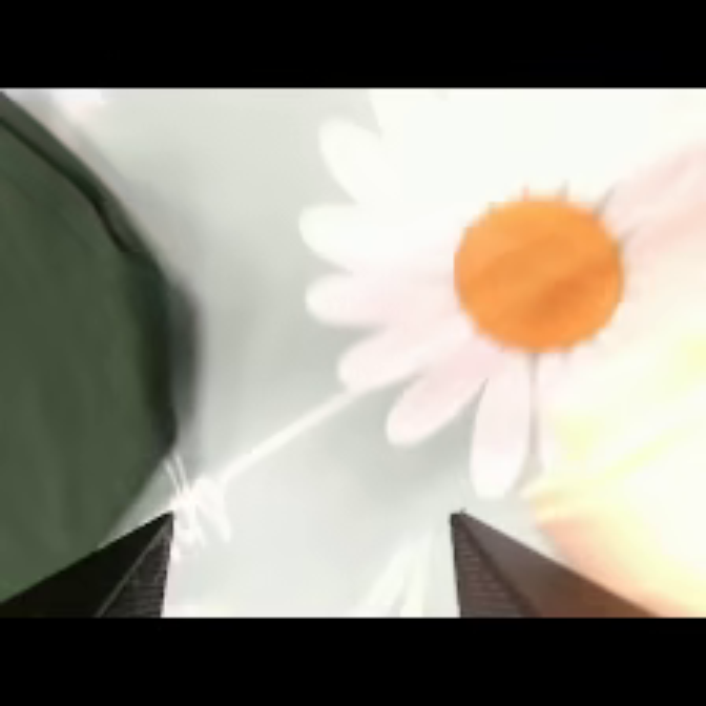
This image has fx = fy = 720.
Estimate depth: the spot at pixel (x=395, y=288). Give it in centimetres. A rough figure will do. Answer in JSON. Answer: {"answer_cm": 20}
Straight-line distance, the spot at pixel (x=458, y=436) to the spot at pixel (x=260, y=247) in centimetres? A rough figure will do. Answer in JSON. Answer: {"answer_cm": 8}
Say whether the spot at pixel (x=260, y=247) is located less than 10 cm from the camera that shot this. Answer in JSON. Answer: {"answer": false}
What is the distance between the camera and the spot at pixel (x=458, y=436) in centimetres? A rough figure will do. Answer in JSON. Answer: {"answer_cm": 21}
